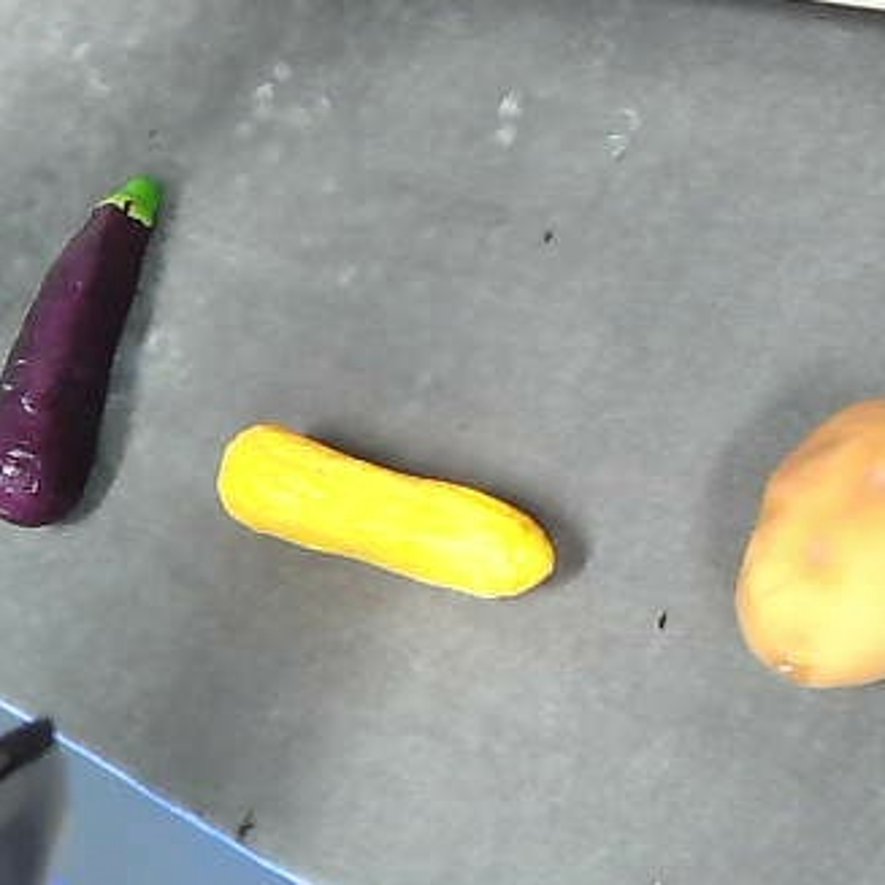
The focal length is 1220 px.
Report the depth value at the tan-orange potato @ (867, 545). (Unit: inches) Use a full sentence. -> The camera sees the tan-orange potato @ (867, 545) at a depth of 13.0in.
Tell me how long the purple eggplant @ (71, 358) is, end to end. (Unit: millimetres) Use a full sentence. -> Based on the photo, the length of the purple eggplant @ (71, 358) is estimated at 147mm.
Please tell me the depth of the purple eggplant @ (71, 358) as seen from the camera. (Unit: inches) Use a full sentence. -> Measured from the camera, the purple eggplant @ (71, 358) is 19.4in away.
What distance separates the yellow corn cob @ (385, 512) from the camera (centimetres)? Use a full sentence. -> Along the camera's viewing axis, the yellow corn cob @ (385, 512) is 41.2cm out.
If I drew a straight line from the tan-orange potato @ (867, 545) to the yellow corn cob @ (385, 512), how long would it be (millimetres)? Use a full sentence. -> Taking depth into account, the tan-orange potato @ (867, 545) and the yellow corn cob @ (385, 512) are 161mm apart.
